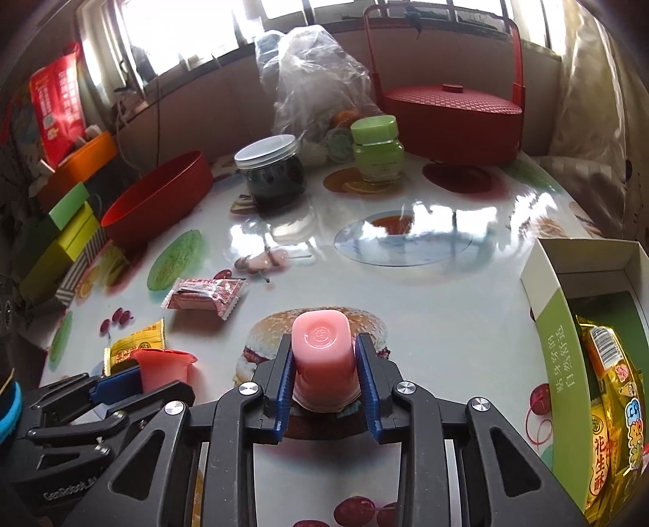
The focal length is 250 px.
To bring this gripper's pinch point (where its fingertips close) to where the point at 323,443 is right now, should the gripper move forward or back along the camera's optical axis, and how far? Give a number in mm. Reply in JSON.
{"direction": "back", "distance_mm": 25}

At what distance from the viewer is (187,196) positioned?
29.8 centimetres

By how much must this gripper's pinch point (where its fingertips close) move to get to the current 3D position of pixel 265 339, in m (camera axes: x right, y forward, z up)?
(-0.038, 0.023, -0.004)

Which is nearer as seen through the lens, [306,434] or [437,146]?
[306,434]

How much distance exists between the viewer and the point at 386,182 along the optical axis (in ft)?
0.80

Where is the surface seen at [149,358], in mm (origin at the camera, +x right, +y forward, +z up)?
(-102, 114, -48)

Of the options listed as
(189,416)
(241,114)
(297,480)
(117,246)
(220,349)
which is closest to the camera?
(189,416)

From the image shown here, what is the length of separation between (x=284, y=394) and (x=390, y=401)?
36 mm

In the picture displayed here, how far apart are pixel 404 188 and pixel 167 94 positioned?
1.773ft

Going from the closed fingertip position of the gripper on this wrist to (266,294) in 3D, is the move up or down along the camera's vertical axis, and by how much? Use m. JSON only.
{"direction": "up", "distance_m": 0.023}

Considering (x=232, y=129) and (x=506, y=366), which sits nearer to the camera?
(x=506, y=366)

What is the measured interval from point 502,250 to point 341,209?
5.74 inches

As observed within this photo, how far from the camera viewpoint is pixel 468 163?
242 millimetres

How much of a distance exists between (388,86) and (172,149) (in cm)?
48.6

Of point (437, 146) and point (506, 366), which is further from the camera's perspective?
point (437, 146)

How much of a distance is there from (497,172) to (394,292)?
0.22 meters

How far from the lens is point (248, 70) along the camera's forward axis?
1.127 feet

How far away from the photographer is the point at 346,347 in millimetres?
96

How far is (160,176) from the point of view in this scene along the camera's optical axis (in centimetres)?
38.9

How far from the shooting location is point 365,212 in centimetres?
21.5

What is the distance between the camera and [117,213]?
1.092 ft

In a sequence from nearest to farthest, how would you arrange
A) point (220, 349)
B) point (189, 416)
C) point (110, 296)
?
point (189, 416), point (220, 349), point (110, 296)

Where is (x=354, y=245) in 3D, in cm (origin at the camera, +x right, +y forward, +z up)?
(2.4, 19.0, 2.3)

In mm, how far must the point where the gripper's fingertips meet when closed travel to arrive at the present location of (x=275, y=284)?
70

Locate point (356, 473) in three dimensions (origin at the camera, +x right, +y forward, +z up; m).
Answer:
(0.016, 0.091, -0.094)

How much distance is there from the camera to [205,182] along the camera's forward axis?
1.081 ft
